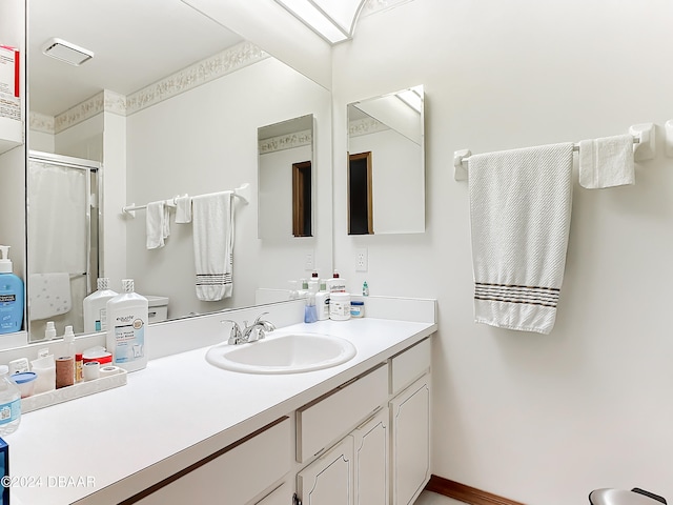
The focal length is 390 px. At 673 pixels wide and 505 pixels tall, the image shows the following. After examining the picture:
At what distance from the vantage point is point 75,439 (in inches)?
28.9

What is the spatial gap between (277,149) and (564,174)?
4.00 feet

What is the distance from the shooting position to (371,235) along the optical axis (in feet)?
6.42

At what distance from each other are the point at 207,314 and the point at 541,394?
1.36 m

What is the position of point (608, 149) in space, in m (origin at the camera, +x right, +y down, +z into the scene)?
(0.93, -0.35, 1.34)

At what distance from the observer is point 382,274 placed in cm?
194

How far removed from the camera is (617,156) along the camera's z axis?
1320mm

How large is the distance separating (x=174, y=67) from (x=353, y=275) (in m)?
1.21

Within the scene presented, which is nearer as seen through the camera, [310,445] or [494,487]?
[310,445]

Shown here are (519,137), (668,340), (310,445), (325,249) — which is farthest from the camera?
(325,249)

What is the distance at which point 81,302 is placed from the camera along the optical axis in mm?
1113

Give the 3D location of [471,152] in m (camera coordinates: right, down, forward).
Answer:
(0.59, -0.44, 1.69)

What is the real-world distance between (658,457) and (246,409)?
4.89 feet

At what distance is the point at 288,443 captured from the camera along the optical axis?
95 centimetres

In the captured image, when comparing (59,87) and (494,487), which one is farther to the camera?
(494,487)

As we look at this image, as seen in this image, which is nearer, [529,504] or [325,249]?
[529,504]

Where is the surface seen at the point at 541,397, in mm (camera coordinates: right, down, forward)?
(829, 586, 1575)

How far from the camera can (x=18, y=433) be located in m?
0.76

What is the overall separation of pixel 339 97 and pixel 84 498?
198 cm

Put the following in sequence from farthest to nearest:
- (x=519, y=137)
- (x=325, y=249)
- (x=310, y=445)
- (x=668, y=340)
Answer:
(x=325, y=249) → (x=519, y=137) → (x=668, y=340) → (x=310, y=445)

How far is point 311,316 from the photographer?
72.3 inches

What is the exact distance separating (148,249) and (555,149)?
1487 millimetres

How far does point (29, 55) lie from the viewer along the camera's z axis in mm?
1024
